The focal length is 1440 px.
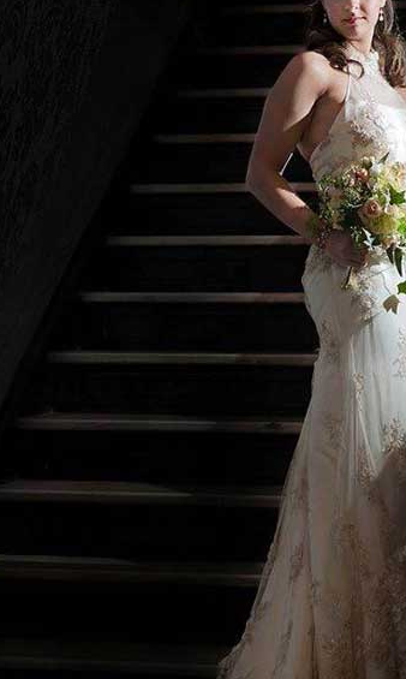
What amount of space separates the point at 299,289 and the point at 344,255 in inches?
19.4

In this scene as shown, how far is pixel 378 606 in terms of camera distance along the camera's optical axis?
110 inches

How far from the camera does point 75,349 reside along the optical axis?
3402 millimetres

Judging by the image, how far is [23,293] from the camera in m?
3.54

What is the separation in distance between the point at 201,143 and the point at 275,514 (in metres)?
1.04

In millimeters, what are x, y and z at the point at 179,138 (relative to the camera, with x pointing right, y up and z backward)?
(-60, 510, -3660)

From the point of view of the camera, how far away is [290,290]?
3288mm

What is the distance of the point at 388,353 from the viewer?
2857 millimetres

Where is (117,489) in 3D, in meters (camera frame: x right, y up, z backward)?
(-0.19, -0.33, -3.18)

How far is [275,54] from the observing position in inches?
148

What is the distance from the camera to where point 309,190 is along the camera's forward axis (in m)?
3.21

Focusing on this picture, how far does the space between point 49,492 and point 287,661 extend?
0.73m

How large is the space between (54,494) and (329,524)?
0.71 m

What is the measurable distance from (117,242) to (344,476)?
3.15 ft

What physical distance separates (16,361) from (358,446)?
101cm

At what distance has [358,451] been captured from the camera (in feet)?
9.28

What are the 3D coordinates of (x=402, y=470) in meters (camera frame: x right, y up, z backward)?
(0.40, -0.26, -2.86)

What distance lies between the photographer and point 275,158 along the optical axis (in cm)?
288
